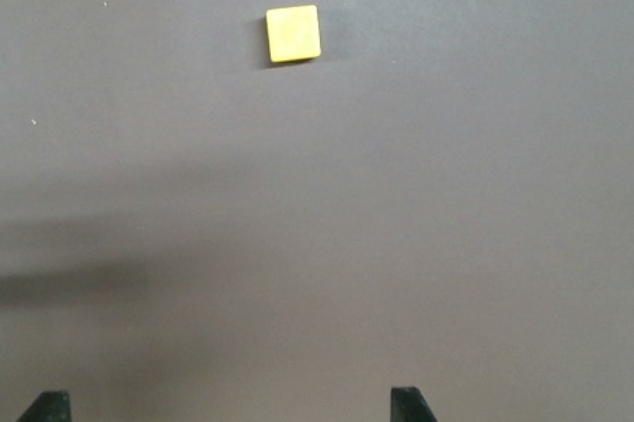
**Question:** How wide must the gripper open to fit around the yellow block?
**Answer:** around 2.0 in

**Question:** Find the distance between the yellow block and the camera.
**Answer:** around 21.0 in

